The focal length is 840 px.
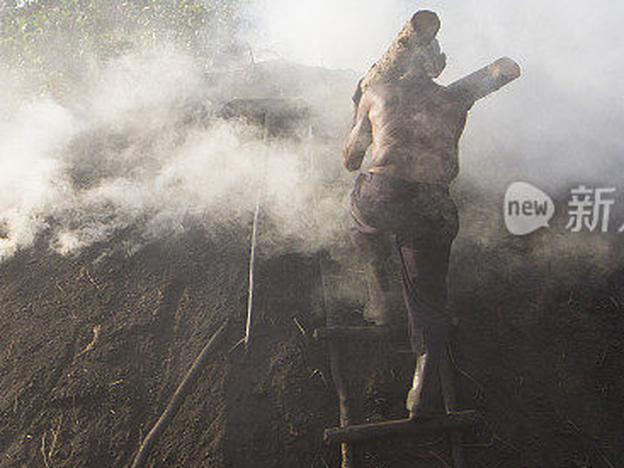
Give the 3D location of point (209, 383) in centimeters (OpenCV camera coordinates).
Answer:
(-52, 76, 427)

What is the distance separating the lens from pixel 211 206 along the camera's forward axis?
216 inches

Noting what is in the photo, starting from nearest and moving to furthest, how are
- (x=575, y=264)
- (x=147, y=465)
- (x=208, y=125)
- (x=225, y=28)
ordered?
1. (x=147, y=465)
2. (x=575, y=264)
3. (x=208, y=125)
4. (x=225, y=28)

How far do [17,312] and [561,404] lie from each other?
3.12m

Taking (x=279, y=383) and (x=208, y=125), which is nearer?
(x=279, y=383)

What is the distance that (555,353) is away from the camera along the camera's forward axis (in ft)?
15.1

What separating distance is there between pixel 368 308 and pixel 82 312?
1.67 meters

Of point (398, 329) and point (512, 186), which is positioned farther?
point (512, 186)

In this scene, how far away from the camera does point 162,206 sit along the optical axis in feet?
18.2

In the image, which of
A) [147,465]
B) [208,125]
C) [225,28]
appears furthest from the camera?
[225,28]

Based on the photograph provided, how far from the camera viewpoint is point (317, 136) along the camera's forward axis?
613cm

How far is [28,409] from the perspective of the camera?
4353 mm

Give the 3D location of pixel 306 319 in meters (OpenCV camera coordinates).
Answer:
(-0.04, 0.45, 4.56)

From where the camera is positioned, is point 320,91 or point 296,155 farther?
point 320,91

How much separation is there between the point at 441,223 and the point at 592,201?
224 cm

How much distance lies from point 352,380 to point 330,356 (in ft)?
0.55

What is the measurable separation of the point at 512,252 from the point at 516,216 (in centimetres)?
44

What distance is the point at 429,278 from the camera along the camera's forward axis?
418 cm

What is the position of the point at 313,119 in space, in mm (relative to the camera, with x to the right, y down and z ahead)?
(3, -858, 6354)

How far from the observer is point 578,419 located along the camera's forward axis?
4282 millimetres

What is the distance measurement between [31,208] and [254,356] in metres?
2.33

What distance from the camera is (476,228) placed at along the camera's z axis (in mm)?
5454

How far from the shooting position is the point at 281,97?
6.79 m
